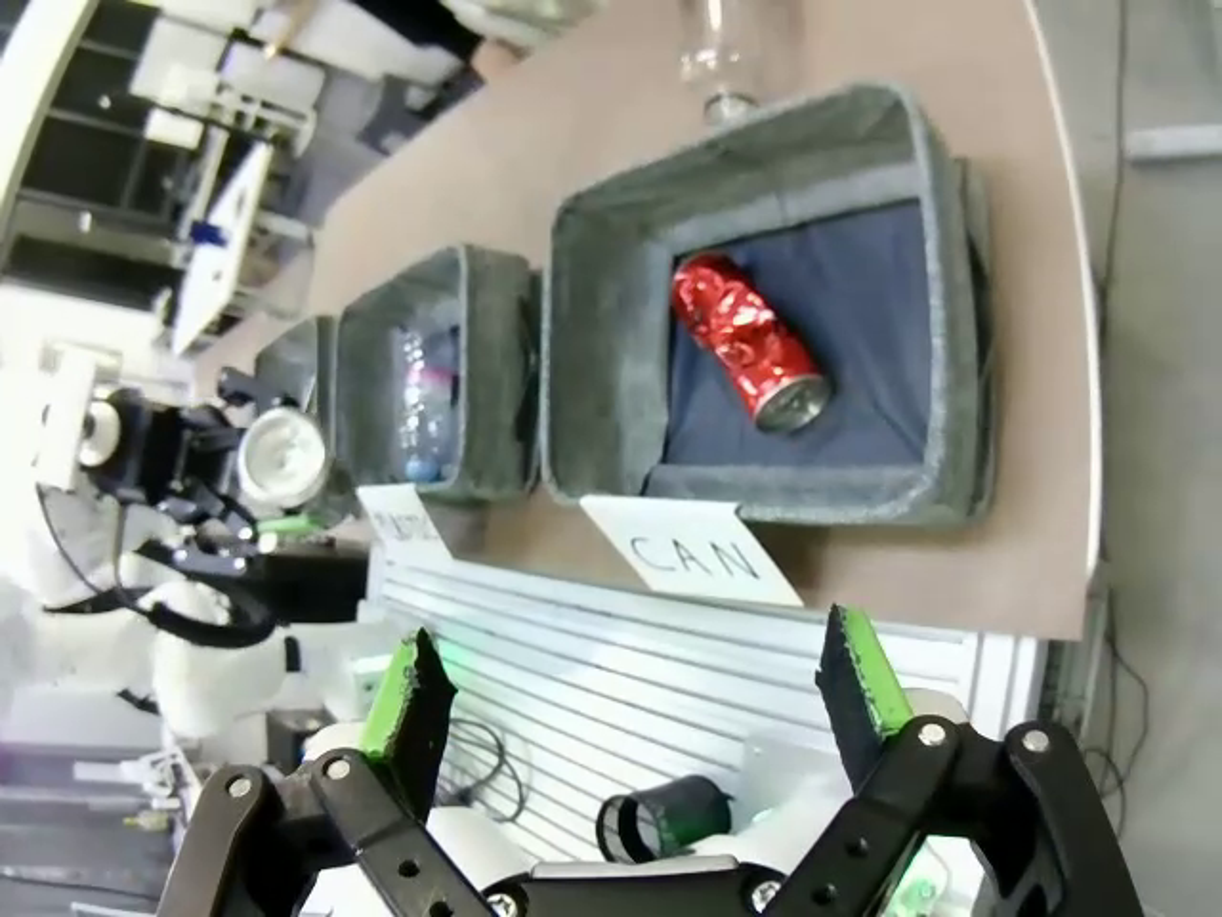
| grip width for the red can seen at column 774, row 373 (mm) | 45 |
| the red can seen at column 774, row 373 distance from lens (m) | 0.40 |
